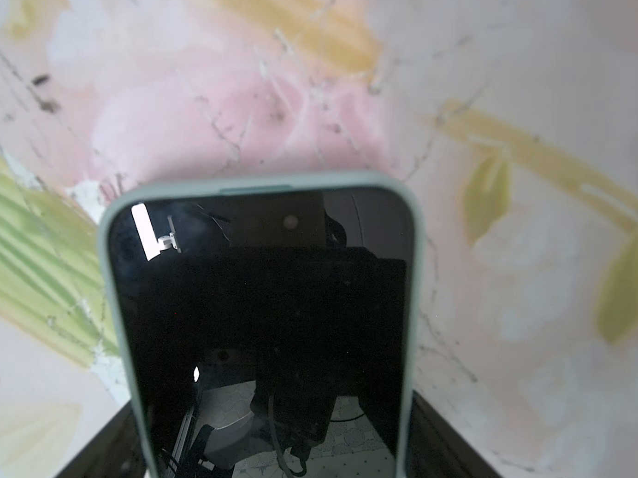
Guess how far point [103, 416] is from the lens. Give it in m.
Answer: 0.091
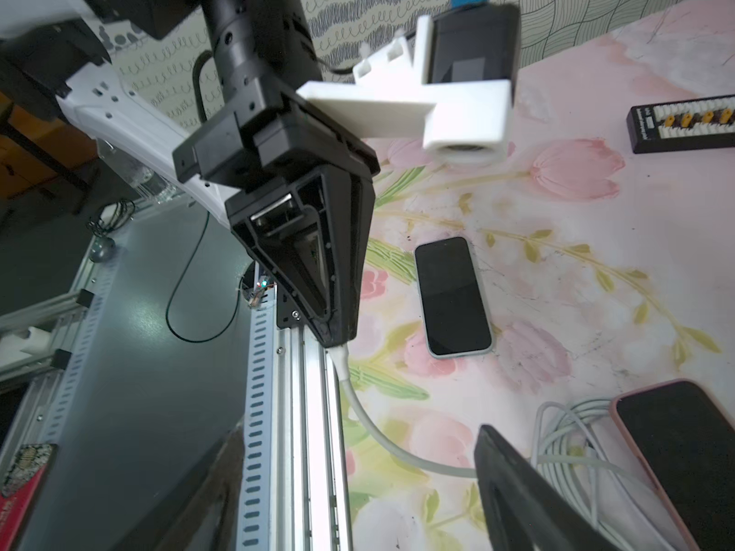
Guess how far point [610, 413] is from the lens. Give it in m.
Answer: 0.288
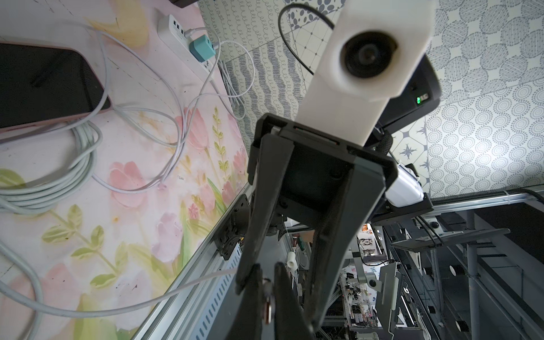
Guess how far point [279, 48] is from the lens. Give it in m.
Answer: 0.651
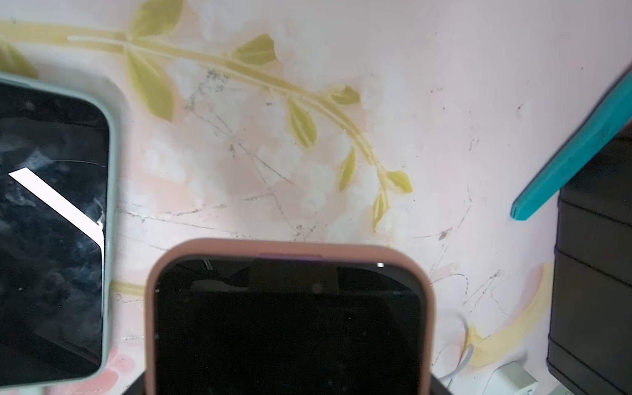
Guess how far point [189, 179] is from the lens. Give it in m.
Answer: 0.145
